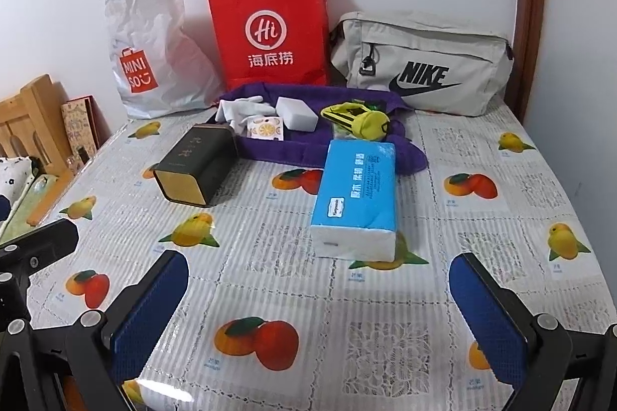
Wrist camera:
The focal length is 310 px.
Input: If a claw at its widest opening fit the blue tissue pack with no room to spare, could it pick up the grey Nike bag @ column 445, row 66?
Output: No
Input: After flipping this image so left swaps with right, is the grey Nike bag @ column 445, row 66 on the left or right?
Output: Left
